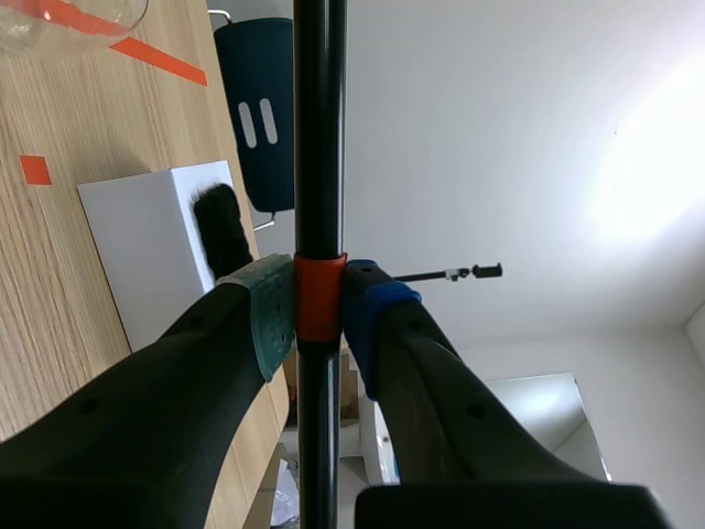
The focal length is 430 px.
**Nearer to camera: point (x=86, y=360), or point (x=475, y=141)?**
point (x=86, y=360)

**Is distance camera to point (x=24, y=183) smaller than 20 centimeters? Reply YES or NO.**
NO

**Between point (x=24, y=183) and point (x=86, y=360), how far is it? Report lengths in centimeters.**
12.6 centimeters

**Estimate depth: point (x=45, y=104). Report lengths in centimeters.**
29.7 centimeters

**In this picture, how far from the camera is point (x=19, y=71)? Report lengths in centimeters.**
27.9 centimeters

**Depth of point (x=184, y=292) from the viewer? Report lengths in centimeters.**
33.1 centimeters

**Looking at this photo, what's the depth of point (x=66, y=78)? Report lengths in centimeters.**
32.0 centimeters

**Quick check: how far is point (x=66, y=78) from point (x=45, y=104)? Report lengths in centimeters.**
3.5 centimeters

